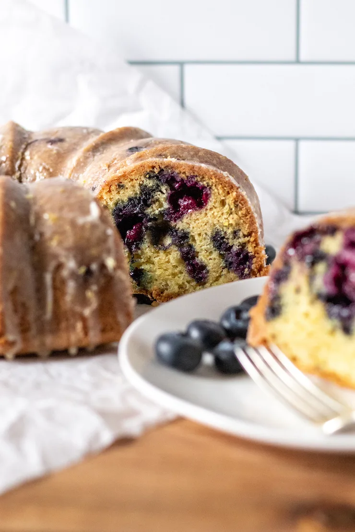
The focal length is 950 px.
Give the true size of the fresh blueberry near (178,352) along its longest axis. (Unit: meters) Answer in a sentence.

The overall length of the fresh blueberry near (178,352) works out to 0.016 m.

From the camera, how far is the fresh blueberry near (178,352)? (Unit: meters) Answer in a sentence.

The range from the camera to the fresh blueberry near (178,352) is 0.316 m.

